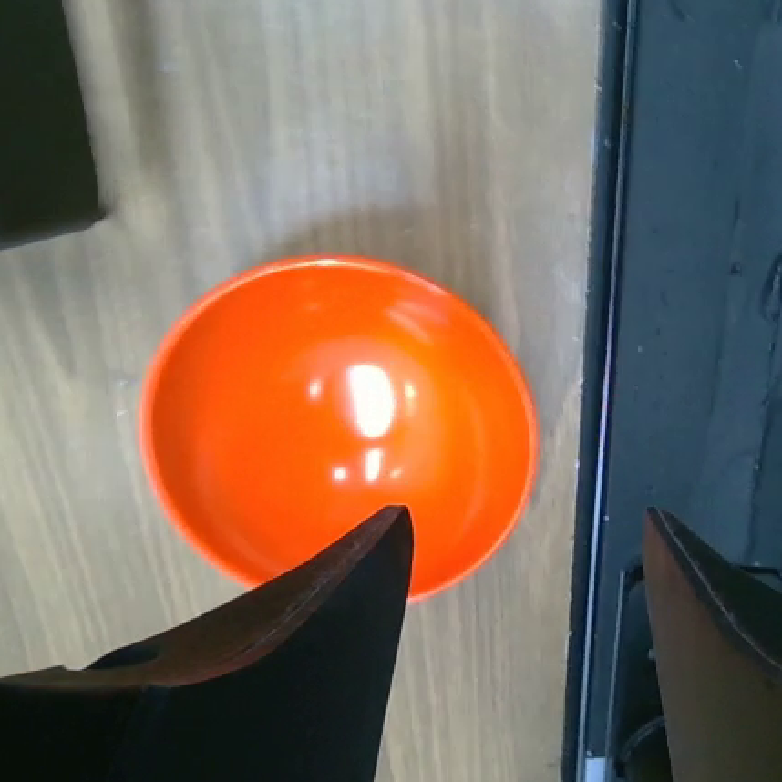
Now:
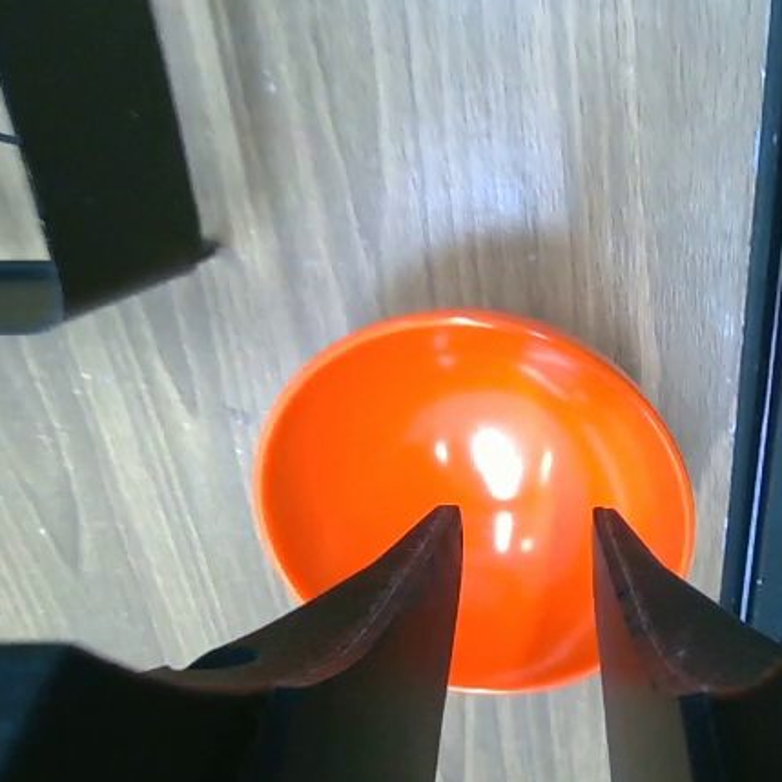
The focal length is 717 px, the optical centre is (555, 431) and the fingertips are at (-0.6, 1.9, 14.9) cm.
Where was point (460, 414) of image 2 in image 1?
[335, 357]
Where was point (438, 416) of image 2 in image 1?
[314, 359]
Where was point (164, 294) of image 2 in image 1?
[46, 257]
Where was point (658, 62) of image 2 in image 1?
[513, 72]
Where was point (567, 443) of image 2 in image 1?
[435, 387]
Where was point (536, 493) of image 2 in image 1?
[405, 429]
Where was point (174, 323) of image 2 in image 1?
[54, 286]
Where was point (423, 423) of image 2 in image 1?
[300, 365]
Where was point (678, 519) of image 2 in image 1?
[526, 452]
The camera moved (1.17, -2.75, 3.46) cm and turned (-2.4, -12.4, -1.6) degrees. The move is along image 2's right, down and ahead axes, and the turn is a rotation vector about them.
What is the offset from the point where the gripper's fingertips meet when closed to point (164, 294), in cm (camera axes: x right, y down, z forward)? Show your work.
Match in image 1: (46, 257)
Lens distortion: small
Corrected for the turn = (46, 257) rotated by (2.4, 12.4, 1.6) degrees = (252, 236)
Shift in x = 252 − 164 = 88 px
Pixels from centre = 252 − 555 = -303 px
Depth = (focal length × move right − pixels from centre × move ahead) / shift = (717 × 1.17 − (-303) × 3.46) / 88 = (838.89 − (-1048.38)) / 88 = 1887.27 / 88 = 21.4 cm
Right of the camera = (x − centre x) × depth / focal length = (164 − 555) × 21.4 / 717 = -11.7 cm
Down from the camera = (y − centre y) × depth / focal length = (294 − 431) × 21.4 / 717 = -4.1 cm
From the fingertips = (right, down, depth) − fingertips = (-11.7, -4.1, 21.4) − (-0.6, 1.9, 14.9) = (-11.1, -6.0, 6.5) cm
If I closed now, would that point be between the fingertips? no
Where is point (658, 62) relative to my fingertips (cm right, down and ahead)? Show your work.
Match in image 1: (513, 72)
Lens distortion: small
Corrected for the turn = (513, 72) rotated by (2.4, 12.4, 1.6) degrees = (681, 30)
Shift in y = 30 − 62 = -32 px
Pixels from centre = 30 − 431 = -401 px
Depth = (focal length × move down − pixels from centre × move ahead) / shift = (717 × (-2.75) − (-401) × 3.46) / (-32) = (-1971.75 − (-1387.46)) / (-32) = -584.29 / (-32) = 18.3 cm
Right of the camera = (x − centre x) × depth / focal length = (658 − 555) × 18.3 / 717 = 2.6 cm
Down from the camera = (y − centre y) × depth / focal length = (62 − 431) × 18.3 / 717 = -9.4 cm
From the fingertips = (right, down, depth) − fingertips = (2.6, -9.4, 18.3) − (-0.6, 1.9, 14.9) = (3.2, -11.3, 3.4) cm
If I closed now, would that point be between the fingertips? no
